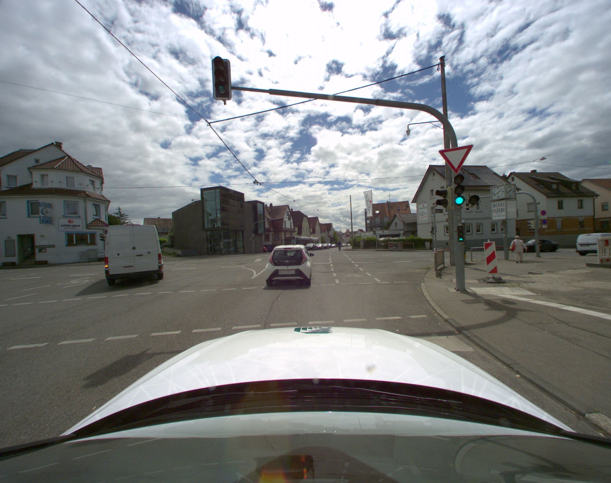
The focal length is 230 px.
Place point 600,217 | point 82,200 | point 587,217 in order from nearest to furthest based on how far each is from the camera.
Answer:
point 82,200
point 587,217
point 600,217

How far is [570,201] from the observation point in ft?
112

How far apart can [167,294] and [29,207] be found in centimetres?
3083

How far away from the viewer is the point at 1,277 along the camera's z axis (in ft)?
46.7

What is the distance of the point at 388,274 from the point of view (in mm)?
10600

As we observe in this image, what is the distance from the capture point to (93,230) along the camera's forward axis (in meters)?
26.6

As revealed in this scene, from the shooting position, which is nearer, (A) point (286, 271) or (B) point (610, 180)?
(A) point (286, 271)

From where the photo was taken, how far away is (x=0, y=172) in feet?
80.0

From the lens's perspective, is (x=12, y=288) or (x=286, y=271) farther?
(x=12, y=288)

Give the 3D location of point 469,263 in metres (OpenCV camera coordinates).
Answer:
(10.24, 1.45, 14.64)

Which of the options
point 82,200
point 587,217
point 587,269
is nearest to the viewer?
point 587,269

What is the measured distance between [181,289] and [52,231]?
92.6ft

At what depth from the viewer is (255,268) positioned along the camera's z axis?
47.1ft

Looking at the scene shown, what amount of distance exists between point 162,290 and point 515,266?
16097mm

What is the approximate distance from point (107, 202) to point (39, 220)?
613cm

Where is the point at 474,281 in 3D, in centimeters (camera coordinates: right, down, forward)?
(552, 138, 764)

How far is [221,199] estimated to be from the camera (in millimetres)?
32420

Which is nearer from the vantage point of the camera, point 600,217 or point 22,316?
point 22,316

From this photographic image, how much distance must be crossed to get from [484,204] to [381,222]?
121 ft

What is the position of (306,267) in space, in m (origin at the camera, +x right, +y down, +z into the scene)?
(-0.12, 0.92, 7.78)

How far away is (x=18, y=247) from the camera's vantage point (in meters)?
24.2

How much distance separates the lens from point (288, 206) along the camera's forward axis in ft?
184

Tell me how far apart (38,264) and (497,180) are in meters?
57.4
